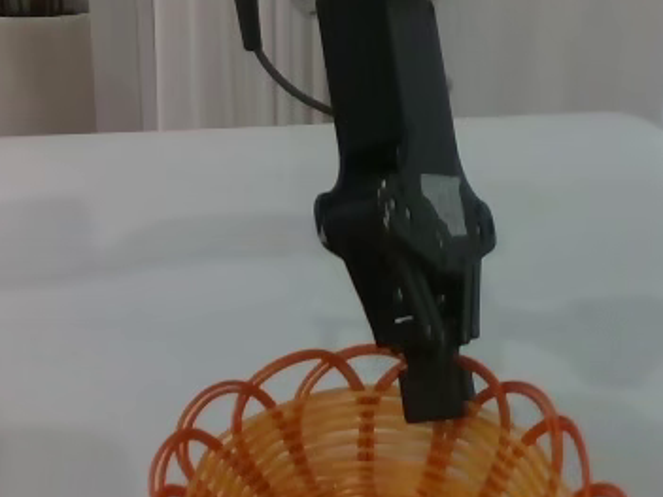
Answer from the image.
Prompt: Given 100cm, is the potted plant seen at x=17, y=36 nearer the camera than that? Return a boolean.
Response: false

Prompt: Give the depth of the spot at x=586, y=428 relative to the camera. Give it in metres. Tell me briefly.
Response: The z-distance from the camera to the spot at x=586, y=428 is 0.471m.

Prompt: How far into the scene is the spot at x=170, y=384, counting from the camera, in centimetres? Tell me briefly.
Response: Relative to the camera, the spot at x=170, y=384 sits at a depth of 50.0cm.

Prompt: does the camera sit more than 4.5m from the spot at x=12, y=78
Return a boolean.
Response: false

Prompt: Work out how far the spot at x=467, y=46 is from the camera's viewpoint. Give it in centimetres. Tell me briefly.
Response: The z-distance from the camera to the spot at x=467, y=46 is 140.1cm.

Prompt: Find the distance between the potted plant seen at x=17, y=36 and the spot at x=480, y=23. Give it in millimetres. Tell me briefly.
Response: The estimated distance from the spot at x=480, y=23 to the potted plant seen at x=17, y=36 is 1174mm.

